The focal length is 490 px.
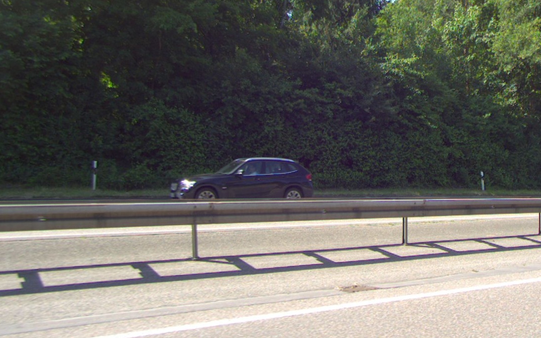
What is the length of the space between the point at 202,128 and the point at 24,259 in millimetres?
16897

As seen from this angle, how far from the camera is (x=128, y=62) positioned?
2400cm

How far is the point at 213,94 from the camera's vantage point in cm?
2418

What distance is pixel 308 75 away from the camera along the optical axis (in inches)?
1081

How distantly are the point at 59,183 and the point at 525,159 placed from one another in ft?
92.3

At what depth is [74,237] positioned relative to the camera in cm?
828

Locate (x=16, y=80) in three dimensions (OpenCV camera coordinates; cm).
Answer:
(-948, -322, 2006)

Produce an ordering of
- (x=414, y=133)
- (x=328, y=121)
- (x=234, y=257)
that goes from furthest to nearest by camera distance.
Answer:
(x=414, y=133), (x=328, y=121), (x=234, y=257)

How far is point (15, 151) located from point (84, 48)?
23.2 ft

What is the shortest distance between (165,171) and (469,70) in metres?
20.9

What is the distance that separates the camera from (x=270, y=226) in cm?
977

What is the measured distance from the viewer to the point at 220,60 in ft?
79.9

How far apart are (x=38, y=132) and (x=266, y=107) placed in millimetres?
9985

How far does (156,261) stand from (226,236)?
6.10 ft

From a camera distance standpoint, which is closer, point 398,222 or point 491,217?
point 398,222

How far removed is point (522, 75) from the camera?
37.4 metres

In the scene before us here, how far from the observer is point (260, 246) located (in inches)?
326

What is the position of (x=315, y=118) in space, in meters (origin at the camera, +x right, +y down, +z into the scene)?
(2.45, -2.58, 25.96)

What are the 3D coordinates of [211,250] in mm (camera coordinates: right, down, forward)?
(-896, 1225, 7868)

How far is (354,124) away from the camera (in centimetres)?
2606

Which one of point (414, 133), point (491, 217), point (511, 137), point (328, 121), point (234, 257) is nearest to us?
point (234, 257)

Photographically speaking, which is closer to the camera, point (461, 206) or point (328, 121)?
point (461, 206)
